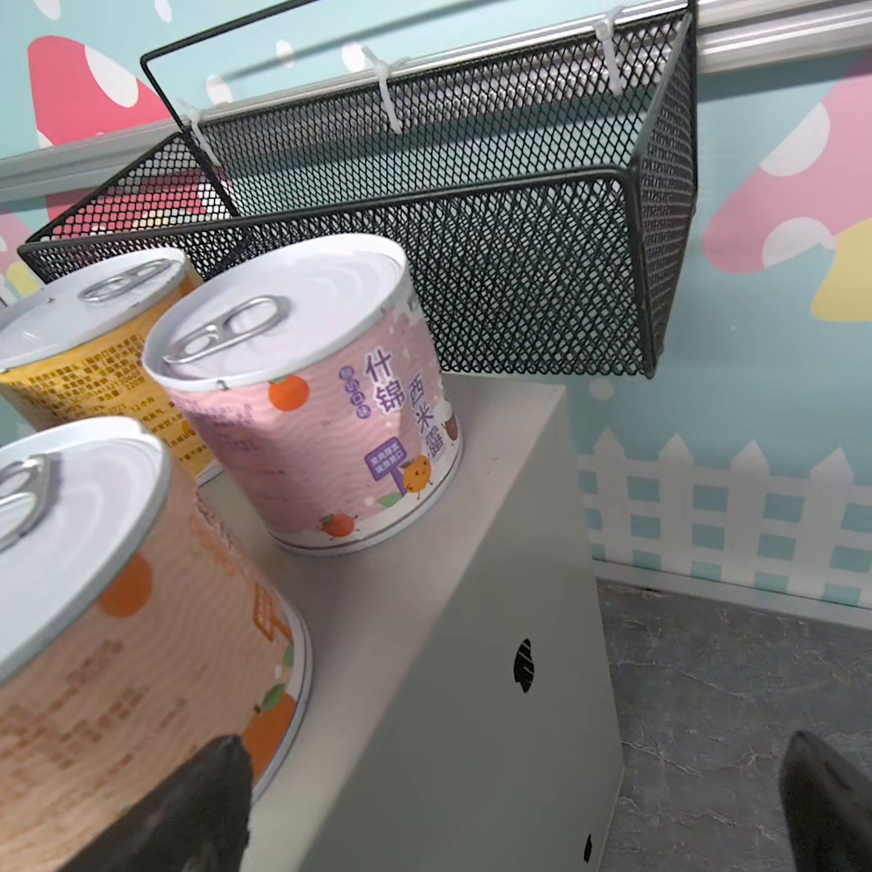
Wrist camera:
Q: If the end effector wanted to touch the orange can at <3, 639>, how should it shift along each of its own axes (centimetres)?
A: left: 7.6, up: 2.8, forward: 0.1
